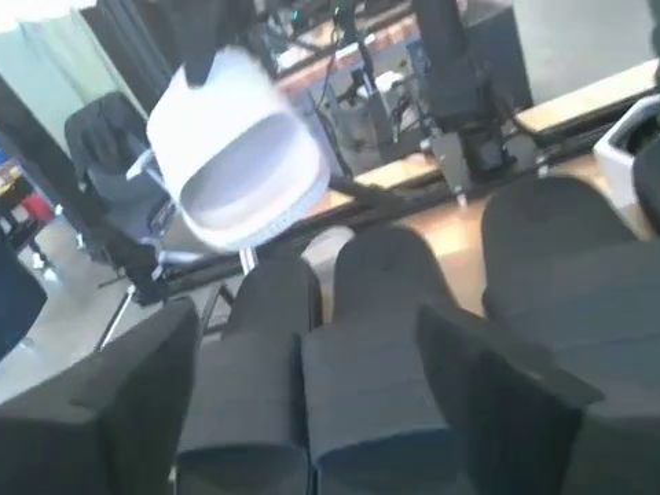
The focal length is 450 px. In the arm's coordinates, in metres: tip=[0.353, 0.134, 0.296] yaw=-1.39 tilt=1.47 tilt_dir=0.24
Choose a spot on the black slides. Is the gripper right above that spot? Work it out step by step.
Black slides: pixel (380, 373)
Where the gripper would land: below the picture
Gap right in the picture ≈ 0.000 m
Gap up in the picture ≈ 0.065 m
Picture right, in the arm's axes = (cos(yaw), sin(yaw)) = (cos(-1.39), sin(-1.39)) = (0.180, -0.984)
Picture up, in the arm's axes = (-sin(yaw), cos(yaw)) = (0.984, 0.180)
Move = gap right × picture right + gap up × picture up = 0.000 × (0.180, -0.984) + 0.065 × (0.984, 0.180) = (0.064, 0.012) m
Goal = tip + move = (0.353, 0.134) + (0.064, 0.012) = (0.417, 0.146) m
Length of the move = √(0.064² + 0.012²) = 0.065 m
Lined up (within 0.02 m)? 0.065 ≥ 0.02, so no
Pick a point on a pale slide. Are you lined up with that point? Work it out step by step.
Pale slide: pixel (238, 156)
Where the gripper would land: below the picture
Gap right in the picture ≈ -0.036 m
Gap up in the picture ≈ 0.209 m
Picture right, in the arm's axes = (cos(yaw), sin(yaw)) = (cos(-1.39), sin(-1.39)) = (0.180, -0.984)
Picture up, in the arm's axes = (-sin(yaw), cos(yaw)) = (0.984, 0.180)
Move = gap right × picture right + gap up × picture up = -0.036 × (0.180, -0.984) + 0.209 × (0.984, 0.180) = (0.199, 0.073) m
Goal = tip + move = (0.353, 0.134) + (0.199, 0.073) = (0.552, 0.207) m
Length of the move = √(0.199² + 0.073²) = 0.212 m
Lined up (within 0.02 m)? 0.212 ≥ 0.02, so no
